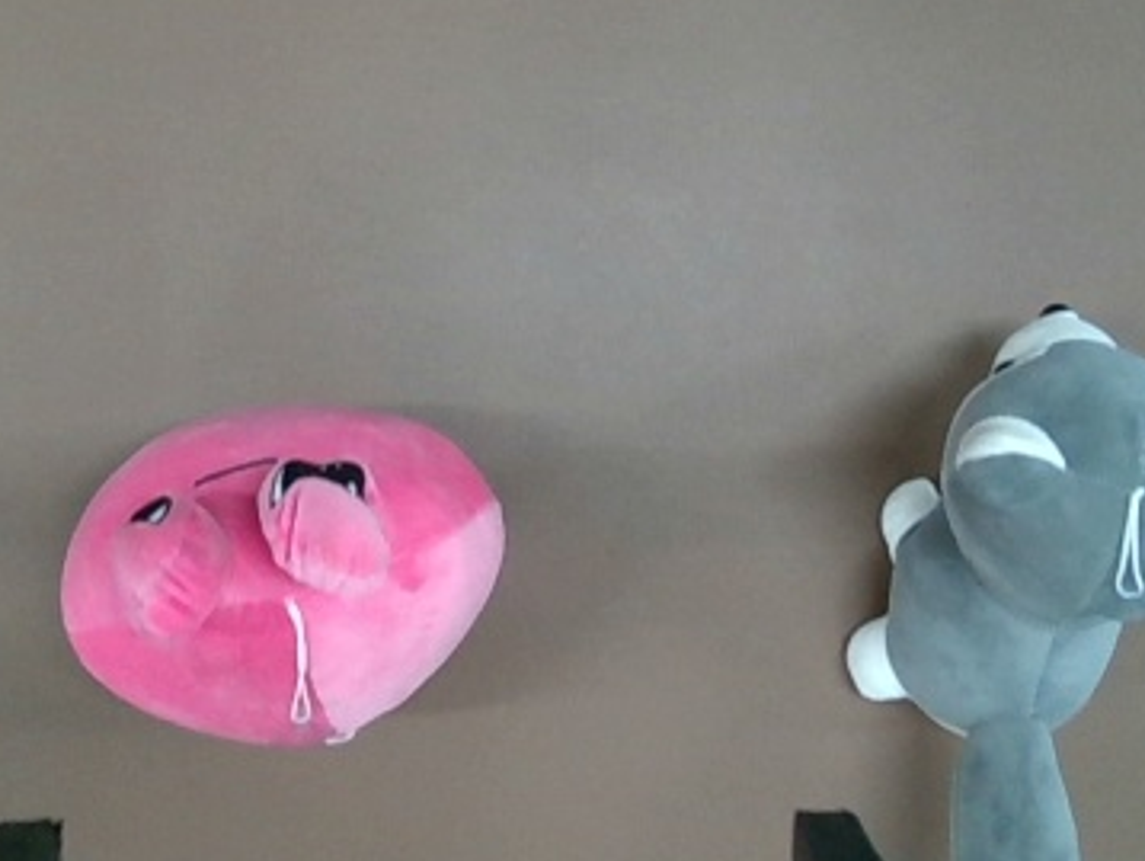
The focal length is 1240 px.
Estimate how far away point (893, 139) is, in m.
0.62
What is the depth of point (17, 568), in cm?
61.5
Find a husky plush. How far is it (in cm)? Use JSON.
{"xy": [1095, 491], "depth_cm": 47.9}
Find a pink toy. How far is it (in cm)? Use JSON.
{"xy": [279, 571], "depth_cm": 45.7}
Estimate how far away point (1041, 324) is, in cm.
55.4
